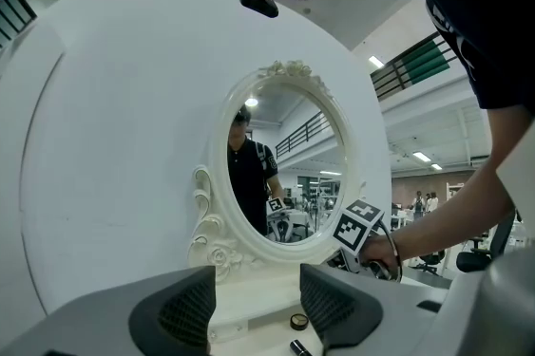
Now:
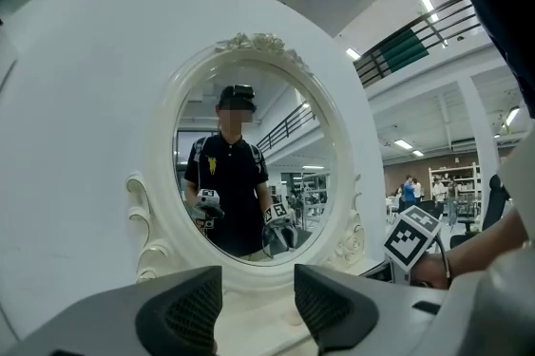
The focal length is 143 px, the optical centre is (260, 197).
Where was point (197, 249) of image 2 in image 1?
[242, 223]
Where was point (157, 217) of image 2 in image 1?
[215, 198]
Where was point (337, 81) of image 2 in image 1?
[352, 99]
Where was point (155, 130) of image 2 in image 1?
[216, 136]
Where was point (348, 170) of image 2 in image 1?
[355, 176]
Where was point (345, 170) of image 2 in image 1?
[353, 176]
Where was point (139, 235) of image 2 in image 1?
[198, 210]
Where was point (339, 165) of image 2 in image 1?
[349, 172]
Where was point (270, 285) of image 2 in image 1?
[289, 258]
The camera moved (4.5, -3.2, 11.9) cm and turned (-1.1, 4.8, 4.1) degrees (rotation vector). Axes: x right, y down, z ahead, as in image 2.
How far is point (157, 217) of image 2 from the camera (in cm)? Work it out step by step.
Match in image 1: (215, 198)
Lens distortion: too large to triangulate
Estimated depth ≈ 22.5 cm
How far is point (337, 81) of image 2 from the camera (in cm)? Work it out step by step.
Match in image 1: (352, 99)
Lens distortion: too large to triangulate
Estimated depth ≈ 49.4 cm
